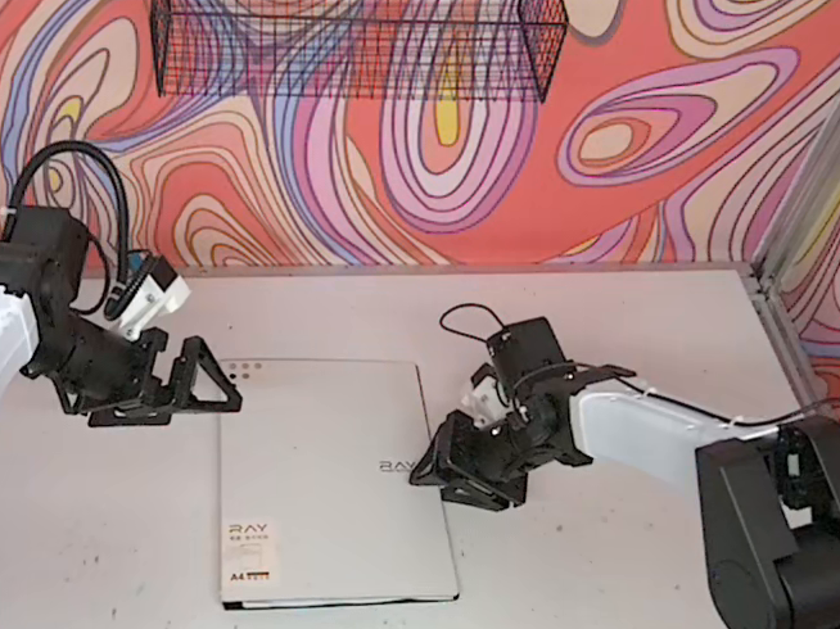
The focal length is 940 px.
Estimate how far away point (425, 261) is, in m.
1.274
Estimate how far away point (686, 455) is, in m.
0.637
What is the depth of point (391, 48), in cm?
104.8
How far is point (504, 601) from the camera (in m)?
0.944
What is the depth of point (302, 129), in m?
1.128
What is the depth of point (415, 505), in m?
1.012
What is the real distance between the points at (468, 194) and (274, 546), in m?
0.529
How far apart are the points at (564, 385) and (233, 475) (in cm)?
39.1
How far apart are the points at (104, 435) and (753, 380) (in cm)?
77.8
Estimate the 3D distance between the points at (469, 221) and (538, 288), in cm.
12.8
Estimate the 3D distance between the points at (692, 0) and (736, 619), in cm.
71.5
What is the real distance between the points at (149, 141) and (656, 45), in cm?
58.9
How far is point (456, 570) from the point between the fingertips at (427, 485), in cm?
10.1
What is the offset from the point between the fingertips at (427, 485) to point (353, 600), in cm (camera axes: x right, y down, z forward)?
-8.5, 10.2, -8.3
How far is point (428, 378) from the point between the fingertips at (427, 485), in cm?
16.2
